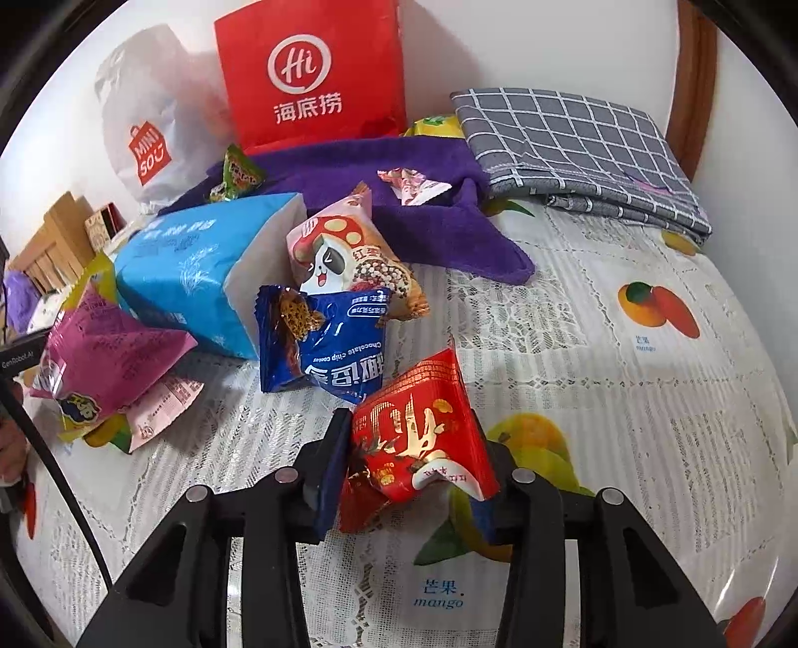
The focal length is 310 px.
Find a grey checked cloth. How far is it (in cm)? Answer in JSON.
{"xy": [594, 156], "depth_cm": 27.3}
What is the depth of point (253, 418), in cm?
13.0
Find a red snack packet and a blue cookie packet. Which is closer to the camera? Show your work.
Red snack packet: pixel (417, 432), depth ≈ 8.3 cm
Blue cookie packet: pixel (328, 340), depth ≈ 11.5 cm
Comparison: 8.3 < 11.5
Closer: red snack packet
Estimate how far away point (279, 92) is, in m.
0.268
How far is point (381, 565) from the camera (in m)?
0.087
